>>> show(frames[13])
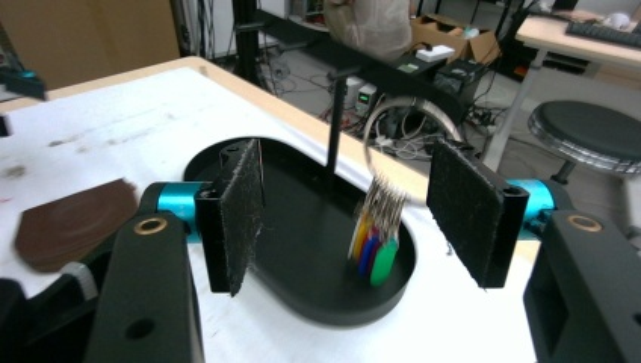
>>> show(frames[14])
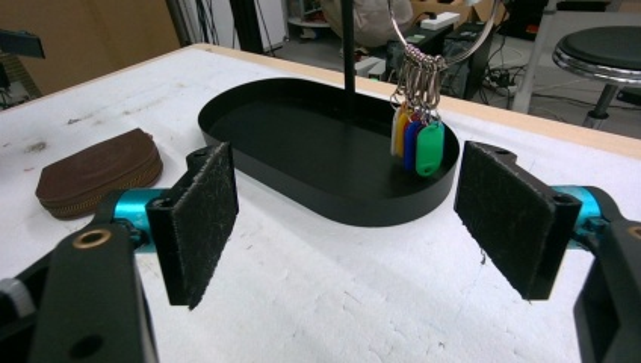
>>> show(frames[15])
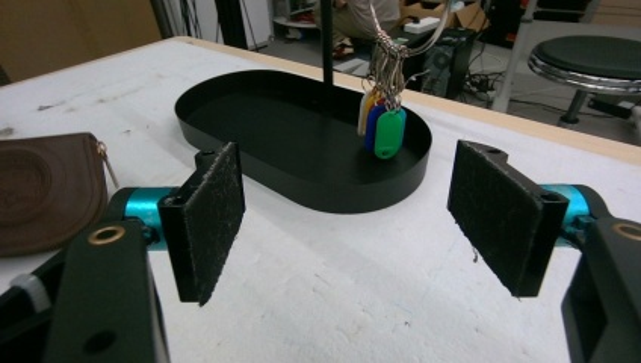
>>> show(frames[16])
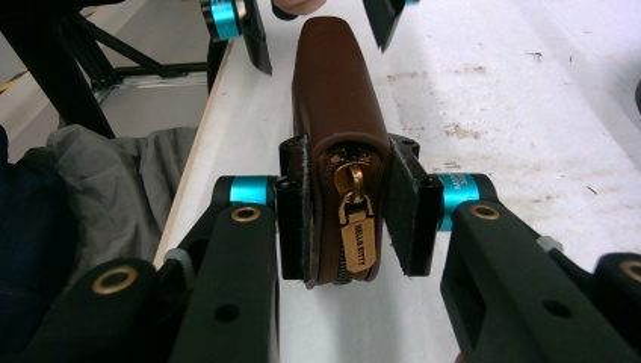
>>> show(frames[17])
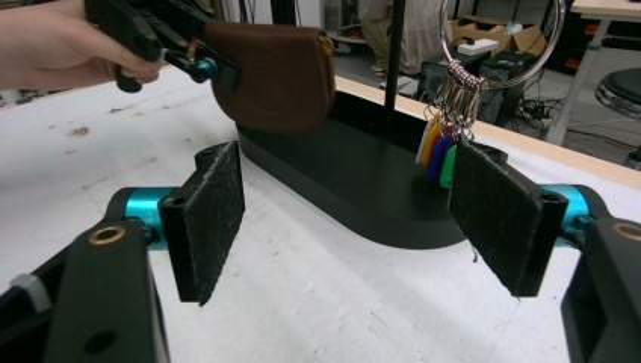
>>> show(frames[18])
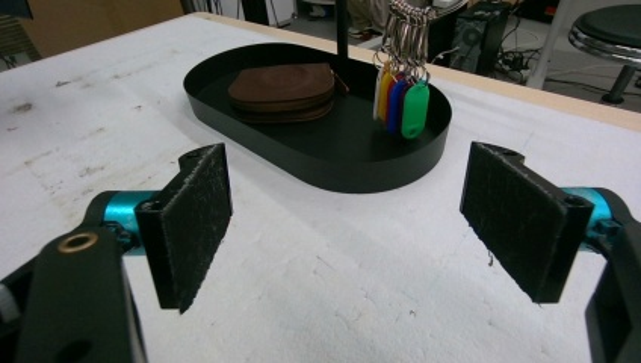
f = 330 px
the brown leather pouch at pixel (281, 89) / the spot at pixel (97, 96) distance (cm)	26
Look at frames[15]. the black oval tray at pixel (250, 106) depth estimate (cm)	42
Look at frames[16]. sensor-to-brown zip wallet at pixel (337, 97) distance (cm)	11
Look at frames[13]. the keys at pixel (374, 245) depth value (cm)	30
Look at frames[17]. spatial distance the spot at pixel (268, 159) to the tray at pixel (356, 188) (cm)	9
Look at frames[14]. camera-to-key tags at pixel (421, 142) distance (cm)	27
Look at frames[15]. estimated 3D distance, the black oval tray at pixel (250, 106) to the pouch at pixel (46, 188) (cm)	23
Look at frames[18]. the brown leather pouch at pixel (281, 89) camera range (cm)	32
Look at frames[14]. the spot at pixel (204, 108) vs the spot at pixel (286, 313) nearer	spot at pixel (286, 313)
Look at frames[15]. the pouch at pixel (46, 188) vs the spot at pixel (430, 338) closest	spot at pixel (430, 338)
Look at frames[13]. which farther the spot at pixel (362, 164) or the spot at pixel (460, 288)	spot at pixel (362, 164)
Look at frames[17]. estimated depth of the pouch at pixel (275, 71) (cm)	25
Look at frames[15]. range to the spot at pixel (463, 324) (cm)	19
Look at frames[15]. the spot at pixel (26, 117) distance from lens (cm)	43
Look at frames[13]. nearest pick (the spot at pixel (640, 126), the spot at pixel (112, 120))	spot at pixel (112, 120)
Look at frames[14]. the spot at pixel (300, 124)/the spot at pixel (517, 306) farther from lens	spot at pixel (300, 124)
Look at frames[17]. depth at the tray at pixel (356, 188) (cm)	31
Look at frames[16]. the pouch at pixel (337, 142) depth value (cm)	10
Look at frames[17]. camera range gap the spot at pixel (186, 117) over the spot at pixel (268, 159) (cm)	13
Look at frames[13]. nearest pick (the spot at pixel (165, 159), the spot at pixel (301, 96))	spot at pixel (165, 159)
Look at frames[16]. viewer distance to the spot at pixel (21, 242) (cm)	24
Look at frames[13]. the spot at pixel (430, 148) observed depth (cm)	170
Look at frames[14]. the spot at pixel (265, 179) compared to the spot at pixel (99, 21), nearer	spot at pixel (265, 179)
